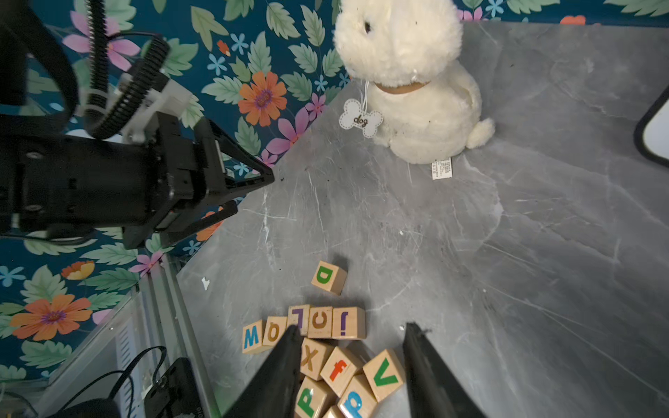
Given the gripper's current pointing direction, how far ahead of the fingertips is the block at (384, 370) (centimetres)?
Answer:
I'd say 6.7cm.
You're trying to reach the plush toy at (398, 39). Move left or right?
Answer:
I'm going with right.
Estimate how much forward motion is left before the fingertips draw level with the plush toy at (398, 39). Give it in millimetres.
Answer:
144mm from the fingertips.
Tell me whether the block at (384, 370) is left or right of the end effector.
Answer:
Right, judging by the image.
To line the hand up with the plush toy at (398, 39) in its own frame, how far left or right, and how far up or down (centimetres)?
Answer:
Go 3.8cm to the right and 11.2cm up.
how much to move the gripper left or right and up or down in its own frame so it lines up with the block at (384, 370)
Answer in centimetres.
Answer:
Move the gripper 3.5cm to the right and 13.8cm down.
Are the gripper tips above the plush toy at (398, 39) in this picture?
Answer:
No.
